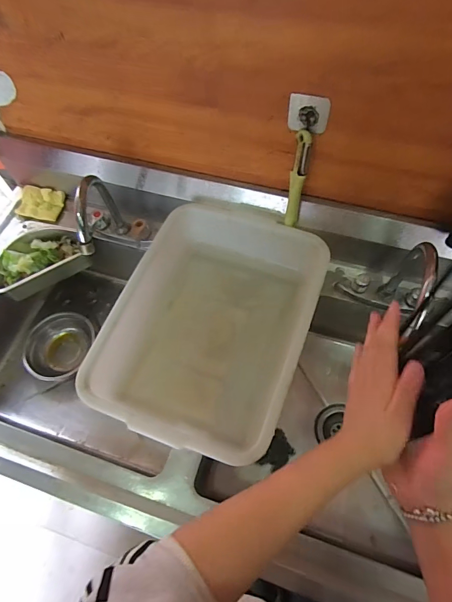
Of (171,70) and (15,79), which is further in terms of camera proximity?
(15,79)

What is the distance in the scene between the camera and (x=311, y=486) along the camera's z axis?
334 mm

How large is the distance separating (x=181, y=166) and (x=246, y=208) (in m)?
0.151

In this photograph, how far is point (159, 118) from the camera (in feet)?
2.008

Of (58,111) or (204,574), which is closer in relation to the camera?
(204,574)

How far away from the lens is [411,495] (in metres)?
0.329

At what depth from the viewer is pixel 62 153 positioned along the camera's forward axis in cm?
76.7

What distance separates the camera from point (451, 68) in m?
0.423

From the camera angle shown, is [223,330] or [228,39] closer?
[228,39]

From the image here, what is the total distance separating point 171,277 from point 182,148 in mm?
232

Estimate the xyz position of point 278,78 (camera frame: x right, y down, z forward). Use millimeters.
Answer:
(72, -306, 505)

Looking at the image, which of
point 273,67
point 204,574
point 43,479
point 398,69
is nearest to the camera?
point 204,574

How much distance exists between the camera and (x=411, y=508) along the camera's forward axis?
0.331 m

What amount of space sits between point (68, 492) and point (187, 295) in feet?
1.218

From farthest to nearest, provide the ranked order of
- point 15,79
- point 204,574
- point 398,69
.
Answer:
point 15,79 → point 398,69 → point 204,574

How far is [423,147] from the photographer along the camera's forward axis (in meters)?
0.519

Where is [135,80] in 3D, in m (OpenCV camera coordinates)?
(-0.137, -0.336, 0.560)

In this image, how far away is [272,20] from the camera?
17.69 inches

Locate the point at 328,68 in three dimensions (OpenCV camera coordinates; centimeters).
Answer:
(13.2, -29.9, 47.2)

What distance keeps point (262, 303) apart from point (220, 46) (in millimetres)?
407

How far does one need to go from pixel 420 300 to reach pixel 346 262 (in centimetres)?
26.7

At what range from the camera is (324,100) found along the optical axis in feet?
1.678

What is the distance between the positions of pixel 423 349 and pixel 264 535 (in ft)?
0.709
